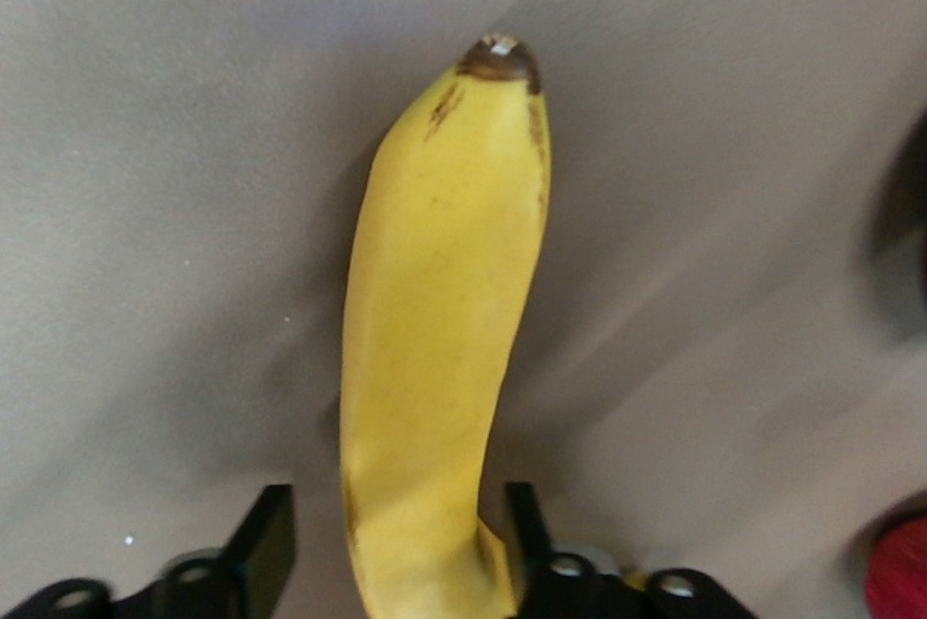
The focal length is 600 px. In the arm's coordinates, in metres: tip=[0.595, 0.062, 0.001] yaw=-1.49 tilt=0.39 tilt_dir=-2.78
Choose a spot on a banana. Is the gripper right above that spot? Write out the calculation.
Banana: pixel (443, 341)
Spot straight below the gripper: (400, 513)
Offset right in the picture ≈ 0.010 m
Offset up in the picture ≈ 0.068 m
Picture right, in the arm's axes = (cos(yaw), sin(yaw)) = (cos(-1.49), sin(-1.49)) = (0.081, -0.997)
Picture up, in the arm's axes = (-sin(yaw), cos(yaw)) = (0.997, 0.081)
Move = offset right × picture right + offset up × picture up = 0.010 × (0.081, -0.997) + 0.068 × (0.997, 0.081) = (0.069, -0.004) m
Target = tip + move = (0.595, 0.062) + (0.069, -0.004) = (0.664, 0.058) m
Length of the move = √(0.069² + (-0.004)²) = 0.069 m
Lined up (within 0.02 m)? 0.069 ≥ 0.02, so no
